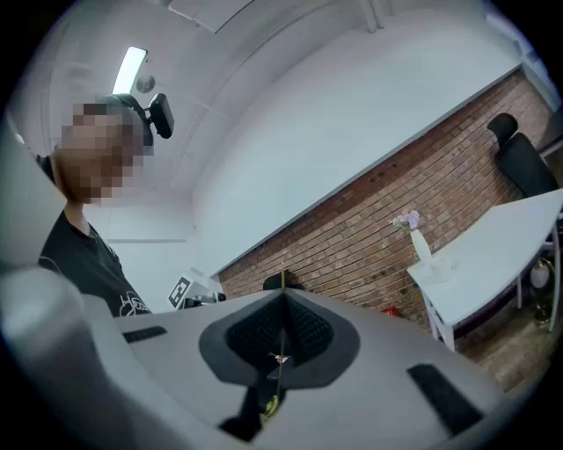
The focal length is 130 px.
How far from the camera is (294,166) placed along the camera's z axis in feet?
3.360

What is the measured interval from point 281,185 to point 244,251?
76.7 centimetres

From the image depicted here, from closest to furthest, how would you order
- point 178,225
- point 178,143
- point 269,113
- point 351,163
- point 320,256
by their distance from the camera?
point 351,163 < point 320,256 < point 269,113 < point 178,143 < point 178,225

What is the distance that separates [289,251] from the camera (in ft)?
3.923

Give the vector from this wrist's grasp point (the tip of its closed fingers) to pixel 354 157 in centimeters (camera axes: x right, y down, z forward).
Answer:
(47.8, -49.8, 64.7)

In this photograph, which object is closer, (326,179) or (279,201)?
(326,179)

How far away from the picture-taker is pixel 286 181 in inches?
41.86

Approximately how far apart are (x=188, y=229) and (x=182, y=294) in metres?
2.477

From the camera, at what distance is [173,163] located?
5.559 feet

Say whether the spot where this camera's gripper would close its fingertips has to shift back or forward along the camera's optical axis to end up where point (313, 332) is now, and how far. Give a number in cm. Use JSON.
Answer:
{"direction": "back", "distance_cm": 3.6}

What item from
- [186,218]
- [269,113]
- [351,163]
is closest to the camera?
[351,163]

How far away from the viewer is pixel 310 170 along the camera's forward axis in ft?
3.091

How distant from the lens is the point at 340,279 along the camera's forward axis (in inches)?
36.24

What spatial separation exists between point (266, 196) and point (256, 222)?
272 mm

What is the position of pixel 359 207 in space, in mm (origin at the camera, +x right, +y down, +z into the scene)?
(544, -127, 867)

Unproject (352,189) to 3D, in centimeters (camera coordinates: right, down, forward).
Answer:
(51.0, -26.8, 89.7)

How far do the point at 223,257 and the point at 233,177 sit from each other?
3.311 feet

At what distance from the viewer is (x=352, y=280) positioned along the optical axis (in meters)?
0.869

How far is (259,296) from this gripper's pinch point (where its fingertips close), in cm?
1.7

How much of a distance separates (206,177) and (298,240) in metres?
1.937

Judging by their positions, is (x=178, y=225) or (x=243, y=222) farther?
(x=178, y=225)

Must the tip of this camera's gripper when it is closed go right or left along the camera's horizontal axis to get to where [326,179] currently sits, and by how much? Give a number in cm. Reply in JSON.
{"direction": "right", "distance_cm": 31.0}

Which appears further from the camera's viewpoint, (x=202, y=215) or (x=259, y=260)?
(x=202, y=215)

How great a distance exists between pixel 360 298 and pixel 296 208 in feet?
2.726

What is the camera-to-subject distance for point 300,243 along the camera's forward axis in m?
1.136

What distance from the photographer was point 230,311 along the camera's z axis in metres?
0.068

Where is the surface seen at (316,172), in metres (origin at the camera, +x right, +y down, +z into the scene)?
(0.241, -0.386, 0.913)
